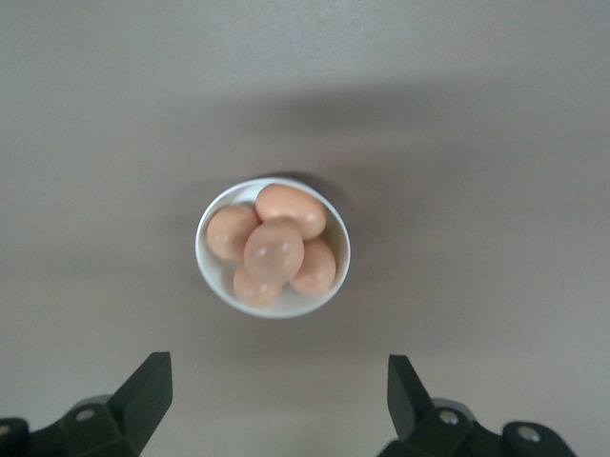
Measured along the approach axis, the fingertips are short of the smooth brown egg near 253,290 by 12.9 cm.
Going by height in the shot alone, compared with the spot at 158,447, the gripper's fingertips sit higher.
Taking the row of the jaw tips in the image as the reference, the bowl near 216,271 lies above it.
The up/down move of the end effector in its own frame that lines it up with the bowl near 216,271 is 0.8 cm up.
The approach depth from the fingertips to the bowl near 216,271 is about 14.5 cm.
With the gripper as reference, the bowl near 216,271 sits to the left.
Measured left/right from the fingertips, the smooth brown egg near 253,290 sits 3.1 cm to the left.
